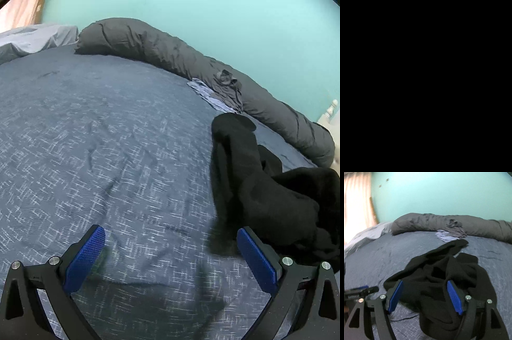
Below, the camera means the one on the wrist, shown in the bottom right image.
- Euclidean pixel 464,260–the rolled dark grey duvet located at 477,227: 50.0 centimeters.
- closest to lens, pixel 446,199 or the light blue cloth located at 444,236: The light blue cloth located at 444,236.
- pixel 409,201 depth value: 107.3 centimeters.
- the rolled dark grey duvet located at 477,227 observed depth: 61.5 centimeters.
